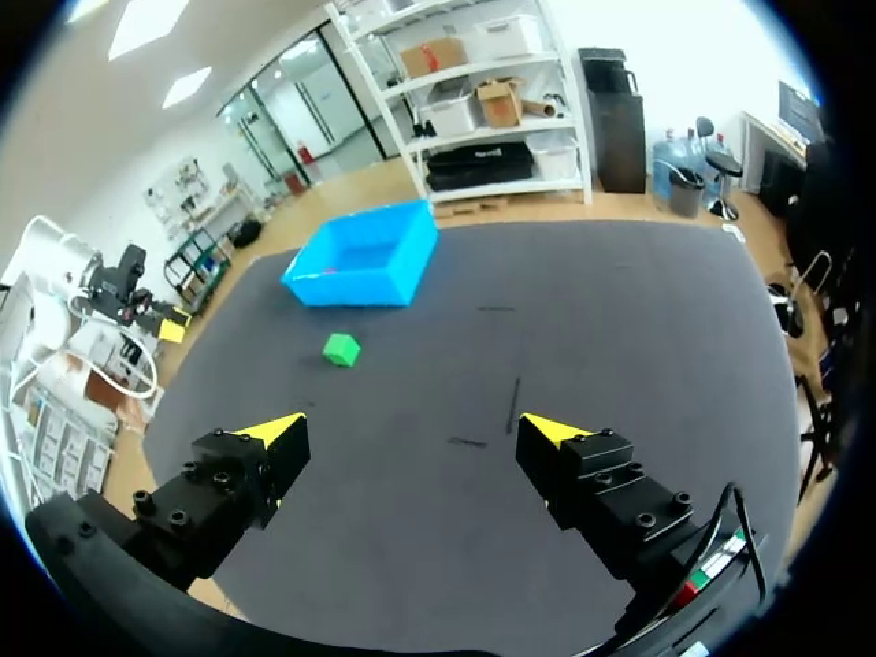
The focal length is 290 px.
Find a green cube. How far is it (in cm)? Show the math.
Pixel: (340, 351)
Endpoints: (325, 341), (357, 357)
Size in pixels = √((357 - 325)² + (357 - 341)²) = 36 px
Real size ≈ 4.7 cm
Depth = focal length × real size / size in pixels = 290 × 4.7 / 36 = 37.9 cm
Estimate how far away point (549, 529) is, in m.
0.17
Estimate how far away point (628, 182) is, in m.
1.35
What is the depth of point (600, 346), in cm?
25.9
